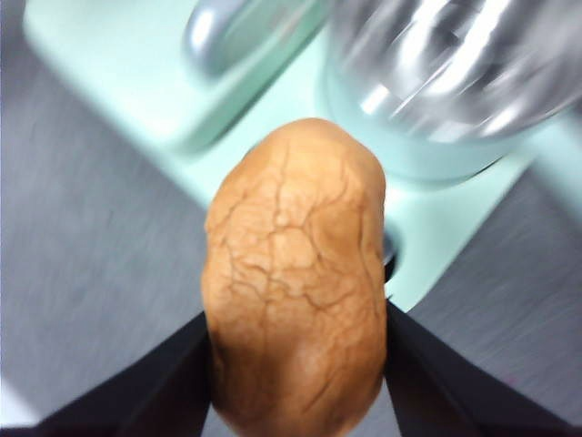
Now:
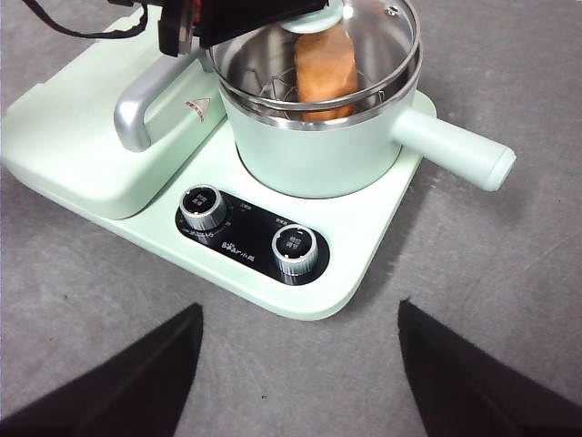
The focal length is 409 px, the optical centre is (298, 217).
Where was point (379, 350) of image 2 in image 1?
hidden
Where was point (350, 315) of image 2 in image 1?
hidden
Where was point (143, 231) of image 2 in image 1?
[203, 180]
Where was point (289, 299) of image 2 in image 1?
hidden
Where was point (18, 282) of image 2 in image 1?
[59, 190]
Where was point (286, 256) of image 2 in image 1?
hidden
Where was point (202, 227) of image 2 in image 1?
hidden
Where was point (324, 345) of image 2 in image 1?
hidden
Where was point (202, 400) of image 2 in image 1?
hidden
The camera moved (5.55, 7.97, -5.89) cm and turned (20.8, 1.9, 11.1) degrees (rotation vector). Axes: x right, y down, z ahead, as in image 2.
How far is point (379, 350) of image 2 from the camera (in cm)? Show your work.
Match in image 1: hidden, so can't triangulate
Depth by eye: about 32.6 cm
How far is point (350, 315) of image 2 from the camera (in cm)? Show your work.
Match in image 1: hidden, so can't triangulate
Depth by eye: about 34.3 cm
